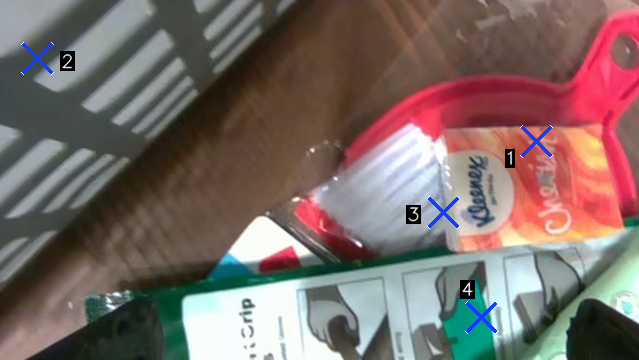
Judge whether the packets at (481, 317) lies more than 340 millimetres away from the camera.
no
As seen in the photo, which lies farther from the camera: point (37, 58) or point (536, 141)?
point (536, 141)
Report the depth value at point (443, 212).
234 millimetres
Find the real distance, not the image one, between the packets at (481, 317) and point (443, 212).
53 millimetres
